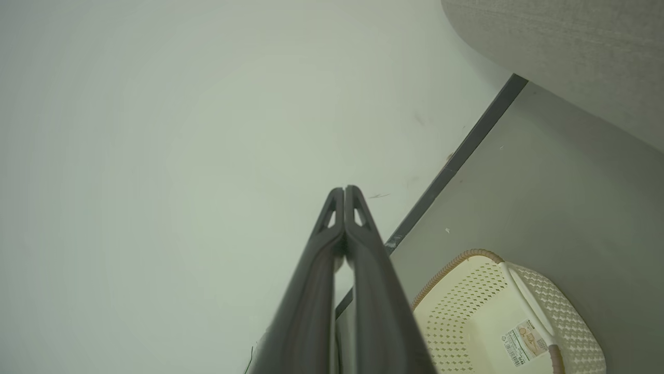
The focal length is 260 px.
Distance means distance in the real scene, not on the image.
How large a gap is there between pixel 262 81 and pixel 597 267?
64.1cm

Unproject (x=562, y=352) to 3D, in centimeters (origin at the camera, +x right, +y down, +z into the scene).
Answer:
(25.2, 18.5, 26.8)

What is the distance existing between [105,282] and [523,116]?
3.710 ft

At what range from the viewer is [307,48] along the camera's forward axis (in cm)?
48.3

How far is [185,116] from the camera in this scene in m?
0.552

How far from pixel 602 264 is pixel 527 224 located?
0.426ft

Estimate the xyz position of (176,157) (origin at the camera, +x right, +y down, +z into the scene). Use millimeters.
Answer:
(-371, -62, 614)

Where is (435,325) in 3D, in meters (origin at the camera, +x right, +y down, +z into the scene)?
(0.218, 0.300, 0.535)

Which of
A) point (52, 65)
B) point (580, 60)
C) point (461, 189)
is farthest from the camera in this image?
point (461, 189)

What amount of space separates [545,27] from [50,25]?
27.28 inches

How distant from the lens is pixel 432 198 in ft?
2.455

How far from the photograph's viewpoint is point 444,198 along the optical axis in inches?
27.54

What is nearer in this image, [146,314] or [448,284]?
[448,284]

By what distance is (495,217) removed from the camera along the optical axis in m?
0.542

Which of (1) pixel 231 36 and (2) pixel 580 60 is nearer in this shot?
(2) pixel 580 60

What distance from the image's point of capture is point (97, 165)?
58.1 cm

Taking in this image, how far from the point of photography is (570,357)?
0.271 meters

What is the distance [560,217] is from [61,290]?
46.87 inches

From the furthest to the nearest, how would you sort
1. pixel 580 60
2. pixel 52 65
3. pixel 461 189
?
pixel 461 189 > pixel 52 65 > pixel 580 60

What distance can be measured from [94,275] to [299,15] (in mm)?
841

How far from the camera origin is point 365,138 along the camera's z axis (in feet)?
2.082

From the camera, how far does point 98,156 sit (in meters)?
0.574

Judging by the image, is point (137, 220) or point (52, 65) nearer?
point (52, 65)
